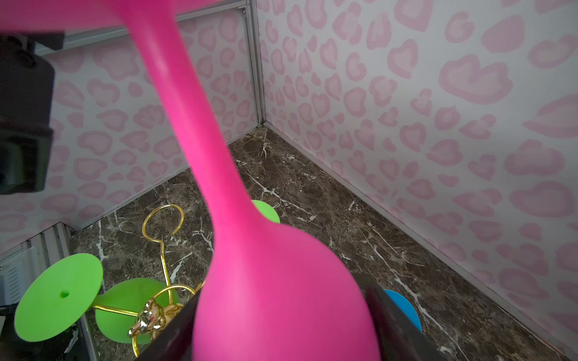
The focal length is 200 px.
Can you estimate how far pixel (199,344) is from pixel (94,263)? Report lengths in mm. Roughly 256 millimetres
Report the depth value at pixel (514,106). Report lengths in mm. Roughly 322 millimetres
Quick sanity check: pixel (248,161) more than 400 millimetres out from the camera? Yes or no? Yes
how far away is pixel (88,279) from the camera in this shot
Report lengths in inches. Roughly 8.4 inches
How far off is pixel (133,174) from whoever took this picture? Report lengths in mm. Roughly 664 millimetres
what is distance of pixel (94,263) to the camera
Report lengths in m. Roughly 0.223 metres
